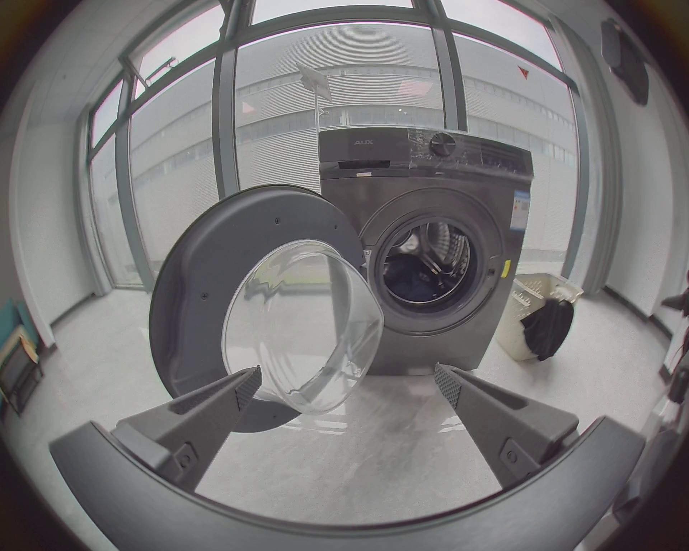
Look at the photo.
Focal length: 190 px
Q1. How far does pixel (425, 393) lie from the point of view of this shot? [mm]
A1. Depth: 603 mm.

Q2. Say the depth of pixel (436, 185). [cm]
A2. The depth is 39.7 cm.

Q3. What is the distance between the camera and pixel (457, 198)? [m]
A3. I'd say 0.405 m.

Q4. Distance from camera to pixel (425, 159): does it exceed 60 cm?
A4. no

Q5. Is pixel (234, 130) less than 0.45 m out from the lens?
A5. no

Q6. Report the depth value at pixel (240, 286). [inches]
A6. 8.3 in from the camera.

